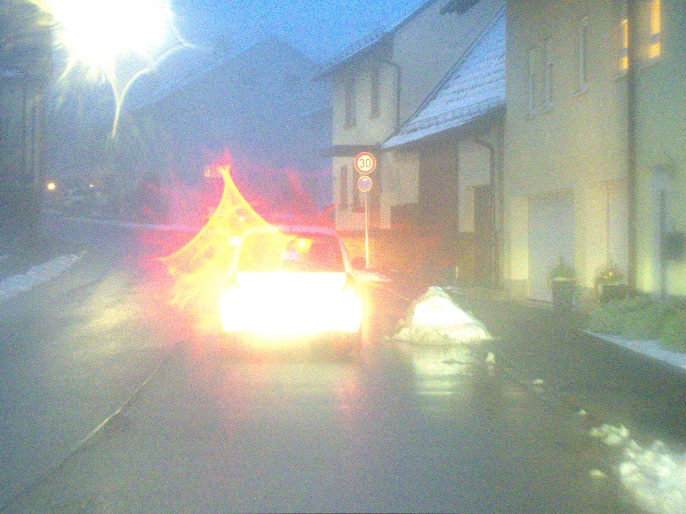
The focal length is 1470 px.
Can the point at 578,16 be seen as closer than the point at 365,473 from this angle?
No

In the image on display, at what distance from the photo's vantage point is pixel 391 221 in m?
42.8

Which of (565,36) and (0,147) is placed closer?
(565,36)

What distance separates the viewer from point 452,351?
17864 millimetres

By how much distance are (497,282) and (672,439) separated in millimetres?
20379

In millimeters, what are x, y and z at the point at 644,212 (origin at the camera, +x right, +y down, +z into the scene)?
(4283, -634, 20896)

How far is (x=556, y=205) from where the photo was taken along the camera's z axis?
28597mm

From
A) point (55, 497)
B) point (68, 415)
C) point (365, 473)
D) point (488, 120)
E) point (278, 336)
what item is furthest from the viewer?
point (488, 120)

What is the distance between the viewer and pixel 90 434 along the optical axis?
10.2 metres

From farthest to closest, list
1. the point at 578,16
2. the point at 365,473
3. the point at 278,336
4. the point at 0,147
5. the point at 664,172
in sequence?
1. the point at 0,147
2. the point at 578,16
3. the point at 664,172
4. the point at 278,336
5. the point at 365,473

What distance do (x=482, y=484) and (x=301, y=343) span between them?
23.1 ft

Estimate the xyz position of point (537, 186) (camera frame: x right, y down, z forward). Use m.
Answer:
(3.75, -1.35, 28.38)

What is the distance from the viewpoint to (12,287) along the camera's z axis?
25181 mm

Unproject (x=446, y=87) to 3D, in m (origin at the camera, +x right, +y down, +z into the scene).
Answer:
(2.85, -4.64, 40.42)

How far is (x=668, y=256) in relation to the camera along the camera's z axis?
2064 cm

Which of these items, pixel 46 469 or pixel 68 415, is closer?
pixel 46 469

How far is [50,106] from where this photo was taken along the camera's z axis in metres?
49.5

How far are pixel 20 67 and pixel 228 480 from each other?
42460mm

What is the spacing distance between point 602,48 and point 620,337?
24.1ft

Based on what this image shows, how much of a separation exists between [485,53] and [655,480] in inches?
1303

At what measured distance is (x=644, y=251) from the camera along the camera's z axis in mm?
20980

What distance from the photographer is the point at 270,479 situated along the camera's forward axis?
856 centimetres

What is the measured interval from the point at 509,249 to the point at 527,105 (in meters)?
3.10
